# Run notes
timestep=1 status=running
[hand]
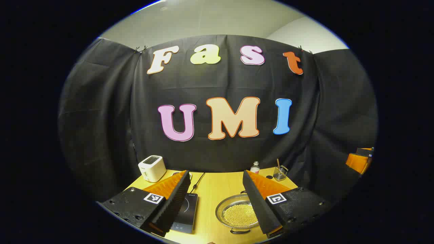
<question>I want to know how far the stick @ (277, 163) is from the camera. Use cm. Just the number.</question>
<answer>64.5</answer>
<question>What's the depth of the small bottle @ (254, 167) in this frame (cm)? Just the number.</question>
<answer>60.3</answer>
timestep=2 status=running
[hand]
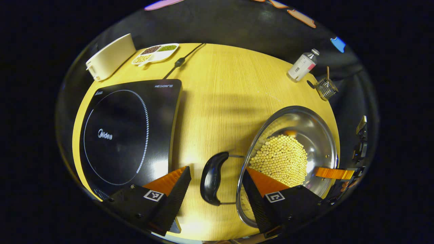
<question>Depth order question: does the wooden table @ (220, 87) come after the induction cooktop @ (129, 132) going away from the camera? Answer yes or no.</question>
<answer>yes</answer>
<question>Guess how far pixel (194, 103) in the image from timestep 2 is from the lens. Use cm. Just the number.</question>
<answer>21.5</answer>
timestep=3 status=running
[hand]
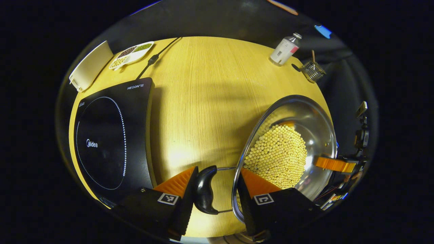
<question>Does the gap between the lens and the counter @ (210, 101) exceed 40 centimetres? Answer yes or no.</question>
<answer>no</answer>
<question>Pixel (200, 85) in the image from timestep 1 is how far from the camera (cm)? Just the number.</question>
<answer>66.8</answer>
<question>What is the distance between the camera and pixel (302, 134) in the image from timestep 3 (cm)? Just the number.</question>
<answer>18.0</answer>
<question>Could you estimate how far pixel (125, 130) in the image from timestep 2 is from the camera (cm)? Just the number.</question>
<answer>12.5</answer>
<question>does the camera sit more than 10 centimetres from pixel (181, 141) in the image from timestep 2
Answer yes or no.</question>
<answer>yes</answer>
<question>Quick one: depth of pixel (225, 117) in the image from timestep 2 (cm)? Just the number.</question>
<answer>21.2</answer>
